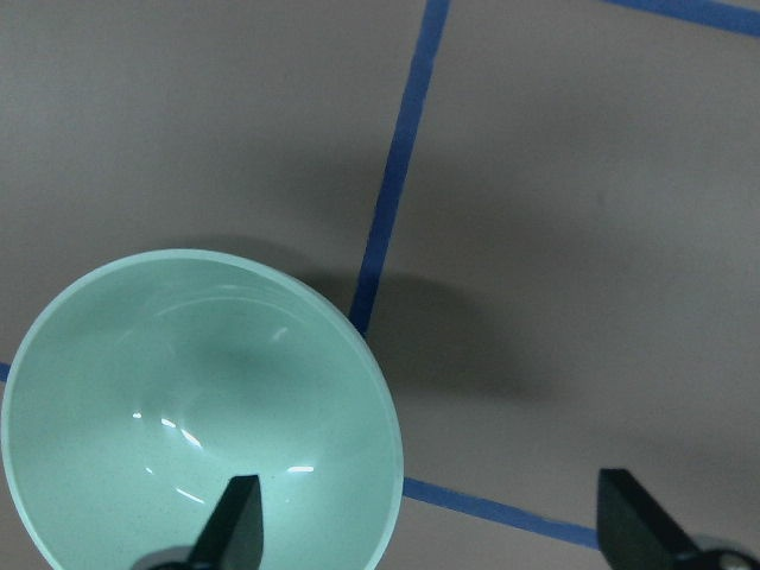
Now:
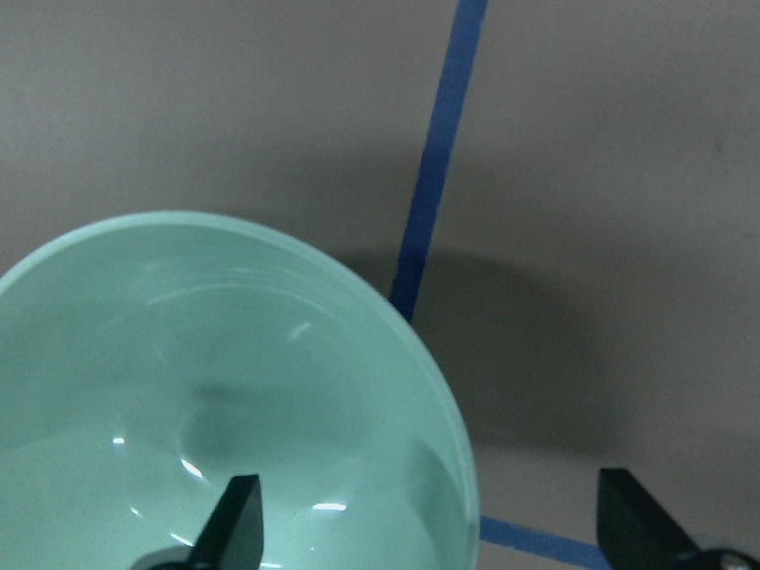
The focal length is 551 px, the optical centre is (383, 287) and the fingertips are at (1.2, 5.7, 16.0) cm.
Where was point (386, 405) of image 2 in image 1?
[346, 391]
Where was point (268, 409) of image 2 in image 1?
[254, 394]
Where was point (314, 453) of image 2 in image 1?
[289, 429]
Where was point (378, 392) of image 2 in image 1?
[339, 381]
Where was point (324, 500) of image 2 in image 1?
[296, 464]
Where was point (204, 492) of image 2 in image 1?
[202, 459]
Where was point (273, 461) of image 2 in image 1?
[257, 436]
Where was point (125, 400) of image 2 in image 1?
[140, 387]
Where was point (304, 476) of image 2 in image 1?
[280, 448]
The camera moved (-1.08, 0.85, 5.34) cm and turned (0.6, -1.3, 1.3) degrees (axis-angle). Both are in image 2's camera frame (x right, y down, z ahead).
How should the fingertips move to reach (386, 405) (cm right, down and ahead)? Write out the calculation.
Same point in image 1: (346, 391)
Lens distortion: small
With the camera's turn undone = (346, 391) rotated by (-0.6, 1.3, -1.3) degrees = (361, 398)
Parallax in x = 361 - 386 = -25 px
Pixels from centre = 361 - 383 = -22 px
Depth = (focal length * move right - pixels from centre * move ahead) / parallax = (551 * (-1.08) - (-22) * 5.34) / (-25) = (-595.08 - (-117.48)) / (-25) = -477.6 / (-25) = 19.1 cm
Right of the camera = (x - centre x) * depth / focal length = (386 - 383) * 19.1 / 551 = 0.1 cm
Down from the camera = (y - centre y) * depth / focal length = (405 - 287) * 19.1 / 551 = 4.1 cm
From the fingertips = (right, down, depth) - fingertips = (0.1, 4.1, 19.1) - (1.2, 5.7, 16.0) = (-1.1, -1.6, 3.1) cm
If I closed now, would that point be between the fingertips? no
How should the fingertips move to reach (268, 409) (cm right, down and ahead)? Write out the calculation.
Same point in image 1: (254, 394)
Lens distortion: small
With the camera's turn undone = (254, 394) rotated by (-0.6, 1.3, -1.3) degrees = (269, 402)
Parallax in y = 402 - 409 = -7 px, too small to triangulate
Estimated depth: about 19.9 cm
Right of the camera = (x - centre x) * depth / focal length = (268 - 383) * 19.9 / 551 = -4.2 cm
Down from the camera = (y - centre y) * depth / focal length = (409 - 287) * 19.9 / 551 = 4.4 cm
From the fingertips = (right, down, depth) - fingertips = (-4.2, 4.4, 19.9) - (1.2, 5.7, 16.0) = (-5.4, -1.3, 3.9) cm
If I closed now, would that point be between the fingertips? no
